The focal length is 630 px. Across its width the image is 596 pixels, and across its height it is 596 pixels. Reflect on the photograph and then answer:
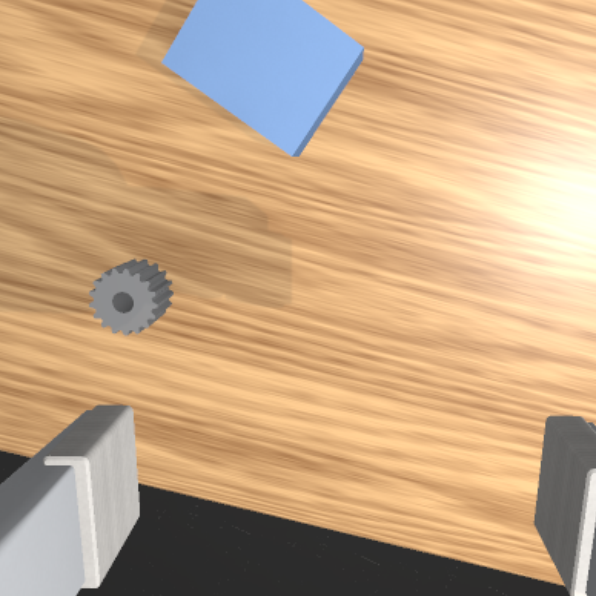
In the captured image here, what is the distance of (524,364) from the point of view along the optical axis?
26.7 cm

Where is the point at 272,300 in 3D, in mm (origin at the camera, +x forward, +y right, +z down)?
(270, -11, 1)

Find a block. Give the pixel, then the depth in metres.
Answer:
(263, 54), 0.219 metres

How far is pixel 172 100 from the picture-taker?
10.06 inches

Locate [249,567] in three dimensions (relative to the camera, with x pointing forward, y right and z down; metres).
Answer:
(1.029, -0.080, 0.447)

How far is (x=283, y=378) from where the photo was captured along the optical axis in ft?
0.91

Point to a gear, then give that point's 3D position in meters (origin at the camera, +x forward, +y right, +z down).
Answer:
(143, 291), at (0.250, -0.060, -0.003)

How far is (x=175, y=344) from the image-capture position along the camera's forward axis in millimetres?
278

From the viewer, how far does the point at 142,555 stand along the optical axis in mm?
1041

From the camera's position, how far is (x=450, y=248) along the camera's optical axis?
25.8 centimetres

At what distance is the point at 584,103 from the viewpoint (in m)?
0.24

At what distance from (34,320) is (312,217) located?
0.13 metres

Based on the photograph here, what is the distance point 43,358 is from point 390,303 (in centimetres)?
15.5

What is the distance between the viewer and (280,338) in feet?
0.90

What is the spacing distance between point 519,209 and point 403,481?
13.2 cm
